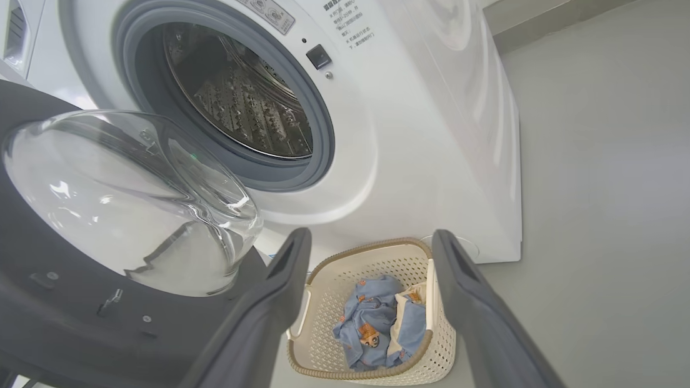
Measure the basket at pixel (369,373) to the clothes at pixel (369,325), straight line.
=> 0.130m
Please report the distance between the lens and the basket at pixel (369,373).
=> 0.415m
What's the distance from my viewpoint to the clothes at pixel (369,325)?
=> 0.543m
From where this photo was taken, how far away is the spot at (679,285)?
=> 0.364m
